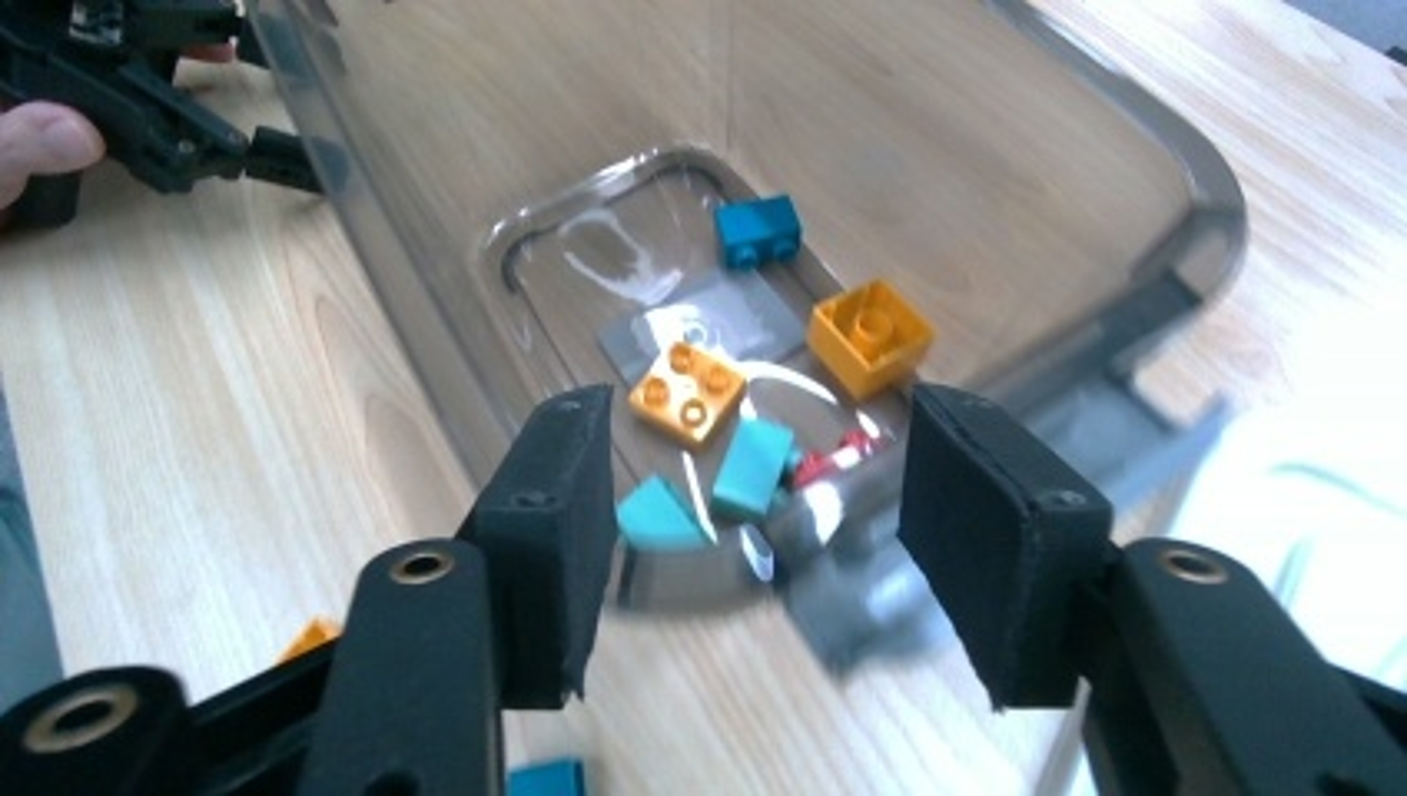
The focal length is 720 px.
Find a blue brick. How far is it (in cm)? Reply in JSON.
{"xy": [758, 449], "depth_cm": 24.2}
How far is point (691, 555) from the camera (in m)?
0.114
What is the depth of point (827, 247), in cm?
30.1
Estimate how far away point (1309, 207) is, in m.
0.300
